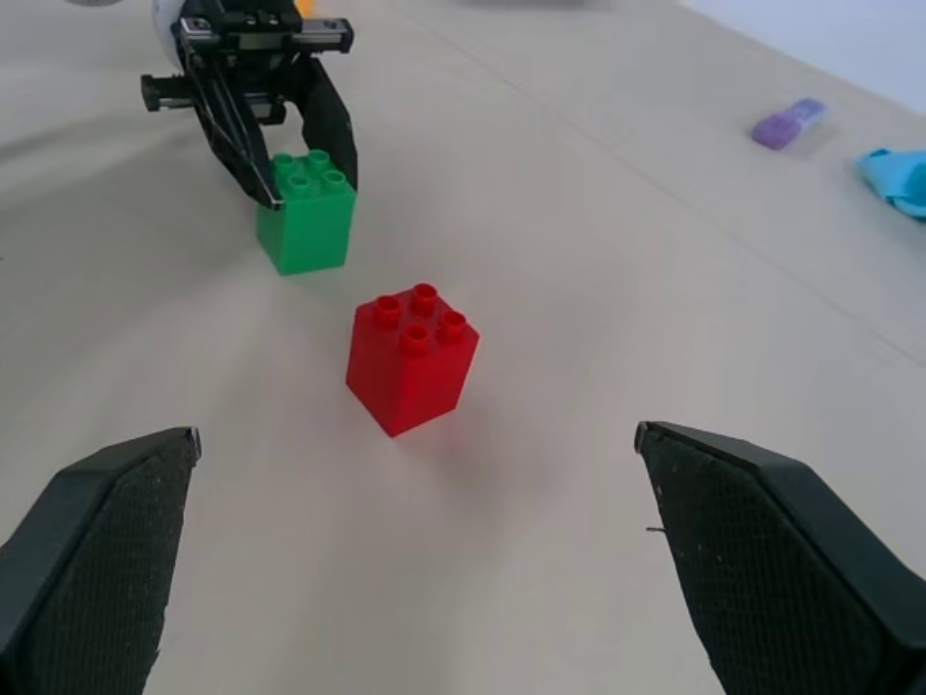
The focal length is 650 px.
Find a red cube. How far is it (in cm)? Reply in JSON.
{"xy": [412, 359], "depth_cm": 20.8}
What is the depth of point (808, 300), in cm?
34.4
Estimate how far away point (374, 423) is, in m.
0.237
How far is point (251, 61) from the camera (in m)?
0.284
